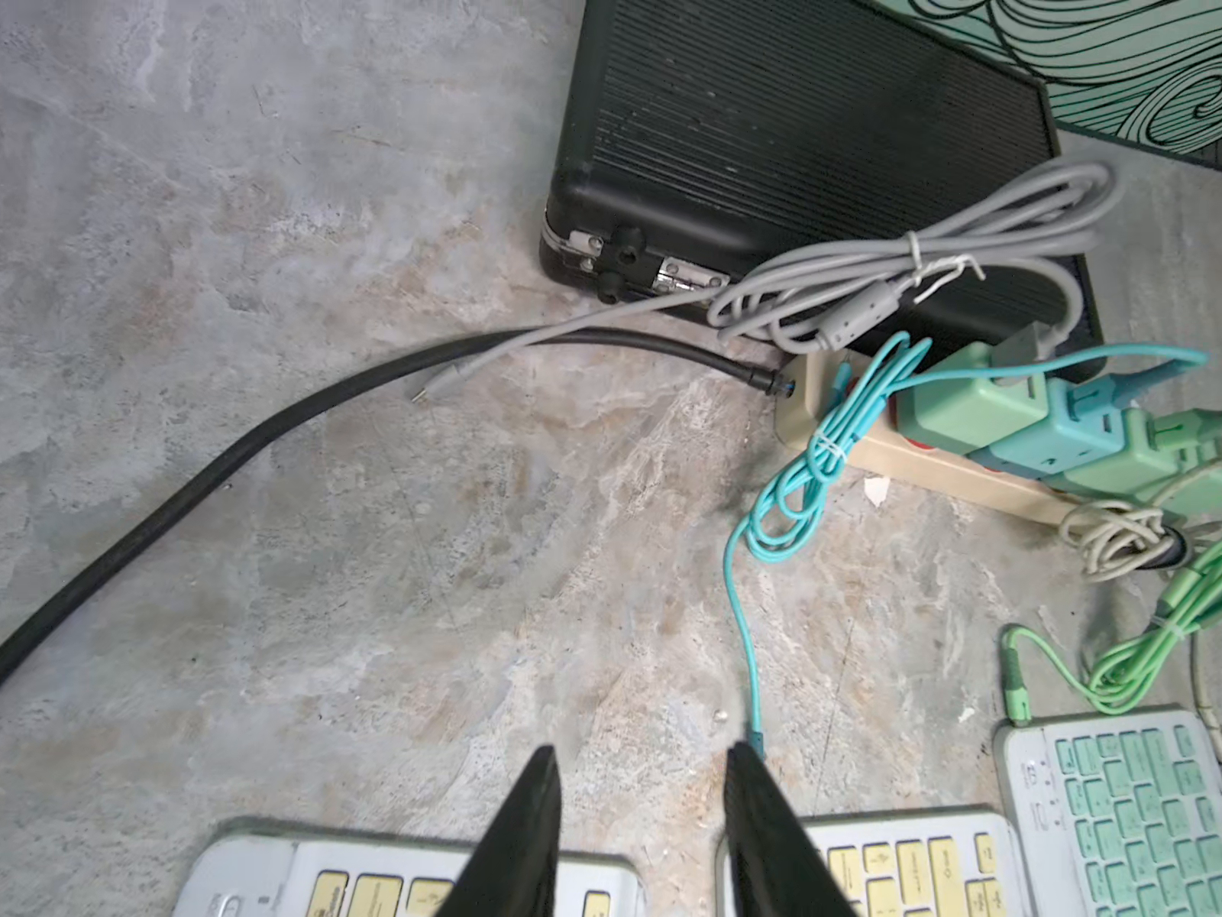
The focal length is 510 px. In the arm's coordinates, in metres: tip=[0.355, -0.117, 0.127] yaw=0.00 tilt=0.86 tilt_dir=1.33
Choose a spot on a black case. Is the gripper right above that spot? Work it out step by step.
Black case: pixel (767, 125)
Where the gripper would land: (563, 713)
Gap right in the picture ≈ 0.076 m
Gap up in the picture ≈ 0.242 m
Picture right, in the arm's axes = (cos(yaw), sin(yaw)) = (cos(0.00), sin(0.00)) = (1.000, 0.000)
Picture up, in the arm's axes = (-sin(yaw), cos(yaw)) = (0.000, 1.000)
Move = gap right × picture right + gap up × picture up = 0.076 × (1.000, 0.000) + 0.242 × (0.000, 1.000) = (0.076, 0.242) m
Goal = tip + move = (0.355, -0.117) + (0.076, 0.242) = (0.431, 0.125) m
Length of the move = √(0.076² + 0.242²) = 0.254 m
Lined up (within 0.02 m)? 0.254 ≥ 0.02, so no
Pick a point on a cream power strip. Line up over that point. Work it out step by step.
Cream power strip: pixel (884, 453)
Where the gripper would land: (563, 713)
Gap right in the picture ≈ 0.154 m
Gap up in the picture ≈ 0.111 m
Picture right, in the arm's axes = (cos(yaw), sin(yaw)) = (cos(0.00), sin(0.00)) = (1.000, 0.000)
Picture up, in the arm's axes = (-sin(yaw), cos(yaw)) = (0.000, 1.000)
Move = gap right × picture right + gap up × picture up = 0.154 × (1.000, 0.000) + 0.111 × (0.000, 1.000) = (0.154, 0.111) m
Goal = tip + move = (0.355, -0.117) + (0.154, 0.111) = (0.509, -0.006) m
Length of the move = √(0.154² + 0.111²) = 0.190 m
Already lined up (within 0.02 m)? 0.190 ≥ 0.02, so no
